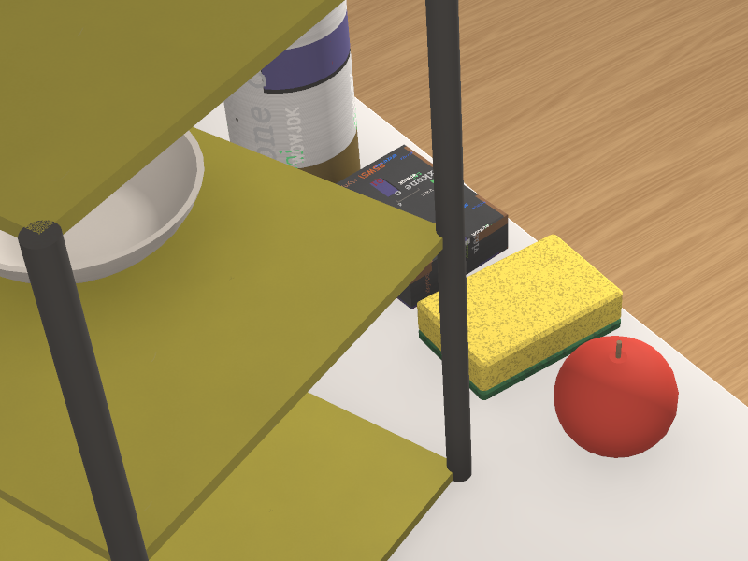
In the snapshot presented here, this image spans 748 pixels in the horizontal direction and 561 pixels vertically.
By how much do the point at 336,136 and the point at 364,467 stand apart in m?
0.21

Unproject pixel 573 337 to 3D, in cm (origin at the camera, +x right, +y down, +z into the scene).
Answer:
(10.5, 3.0, 82.0)

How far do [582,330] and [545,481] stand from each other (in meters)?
0.10

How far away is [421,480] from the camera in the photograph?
2.509 feet

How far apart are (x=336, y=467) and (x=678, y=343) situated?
53.50 inches

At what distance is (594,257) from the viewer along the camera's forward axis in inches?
86.56

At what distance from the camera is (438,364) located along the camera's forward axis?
2.723 ft

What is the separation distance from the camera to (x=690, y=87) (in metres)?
2.48

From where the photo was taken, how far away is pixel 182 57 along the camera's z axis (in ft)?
1.64

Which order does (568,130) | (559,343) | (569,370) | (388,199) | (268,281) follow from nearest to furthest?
1. (268,281)
2. (569,370)
3. (559,343)
4. (388,199)
5. (568,130)

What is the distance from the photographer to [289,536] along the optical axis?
744mm

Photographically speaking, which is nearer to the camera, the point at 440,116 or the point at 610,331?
the point at 440,116

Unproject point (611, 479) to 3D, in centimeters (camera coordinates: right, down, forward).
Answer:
(11.7, 9.8, 76.6)

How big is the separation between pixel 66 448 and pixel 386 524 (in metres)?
0.21

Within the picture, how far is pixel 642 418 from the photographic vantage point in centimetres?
74.0

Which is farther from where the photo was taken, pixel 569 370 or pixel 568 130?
pixel 568 130

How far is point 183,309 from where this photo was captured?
0.64m
